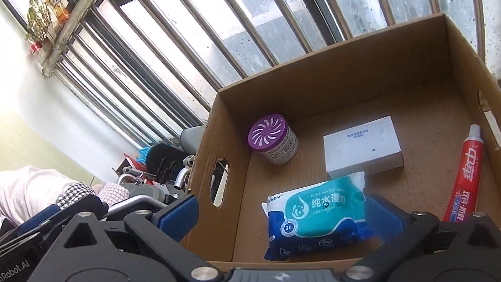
Query: If you stood behind the camera looking the way it points, which hand would be on the side of the cardboard box at (416, 72): left or right?
A: right B: left
Result: A
Query: Starting a slow upward pan at the bottom of the picture, which would a viewer see before the other: the wipes pack or the purple-lidded jar?
A: the wipes pack B: the purple-lidded jar
Result: A
Query: Taking x to grow rightward, would the offset dx = x_centre - x_object for the cardboard box at (416, 72) be negative or positive?
A: negative B: positive
Result: A
Query: To centre the red toothpaste tube in the photo, should the red toothpaste tube be slid right or left, as seen from the camera?
A: left B: right
Result: A
Query: Would pulling the wipes pack toward the red toothpaste tube mean dragging it to the right in the image?
A: no B: yes
Result: B
